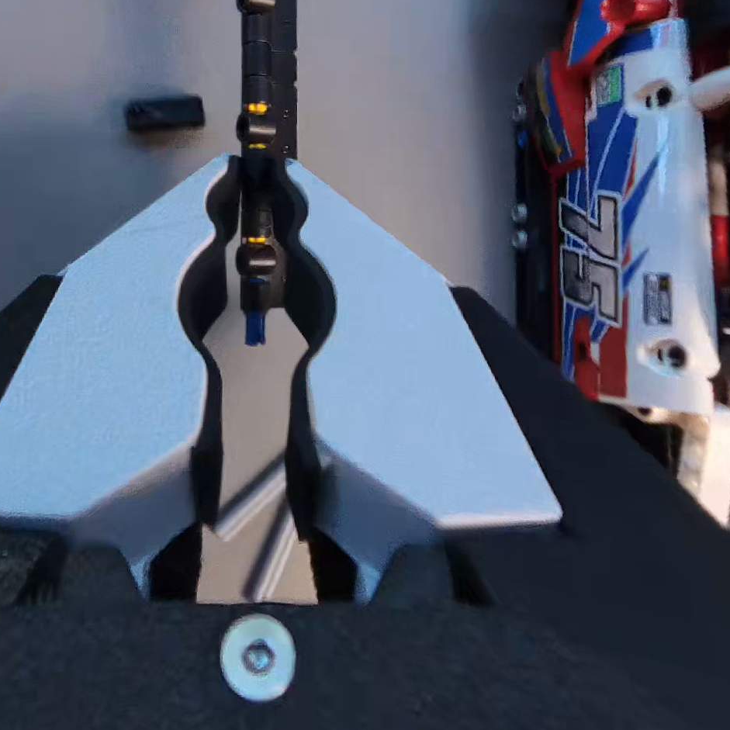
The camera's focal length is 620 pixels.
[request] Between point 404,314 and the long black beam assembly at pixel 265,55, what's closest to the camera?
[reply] point 404,314
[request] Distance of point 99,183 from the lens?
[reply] 16.6 cm
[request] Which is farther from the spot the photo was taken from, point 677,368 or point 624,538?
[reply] point 677,368
